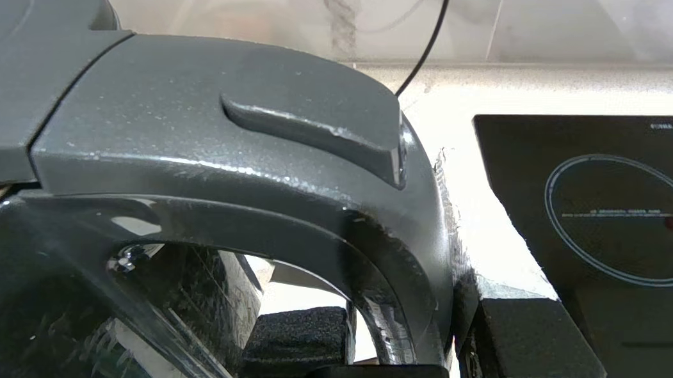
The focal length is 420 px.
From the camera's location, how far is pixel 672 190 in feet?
1.630

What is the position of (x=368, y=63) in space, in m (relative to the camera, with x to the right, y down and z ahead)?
(0.047, -0.184, 0.606)

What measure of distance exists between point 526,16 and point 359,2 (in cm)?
22.6

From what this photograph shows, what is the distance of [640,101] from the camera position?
60.5 centimetres

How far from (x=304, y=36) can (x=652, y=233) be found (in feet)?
1.643

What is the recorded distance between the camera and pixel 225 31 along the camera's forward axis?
57.1 centimetres

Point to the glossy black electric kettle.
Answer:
(203,144)

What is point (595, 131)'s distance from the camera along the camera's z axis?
0.564 metres

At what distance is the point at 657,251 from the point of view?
0.445m

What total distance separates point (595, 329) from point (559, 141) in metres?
0.264

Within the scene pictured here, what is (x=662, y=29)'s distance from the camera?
1.804ft

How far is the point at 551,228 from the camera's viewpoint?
1.537 feet

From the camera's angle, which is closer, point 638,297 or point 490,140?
point 638,297

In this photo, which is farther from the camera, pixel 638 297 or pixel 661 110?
pixel 661 110

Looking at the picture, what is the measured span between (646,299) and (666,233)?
10.0cm

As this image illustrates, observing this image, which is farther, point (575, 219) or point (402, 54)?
point (402, 54)

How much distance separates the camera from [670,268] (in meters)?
0.432

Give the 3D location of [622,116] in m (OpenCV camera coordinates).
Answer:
(0.419, -0.107, 0.582)
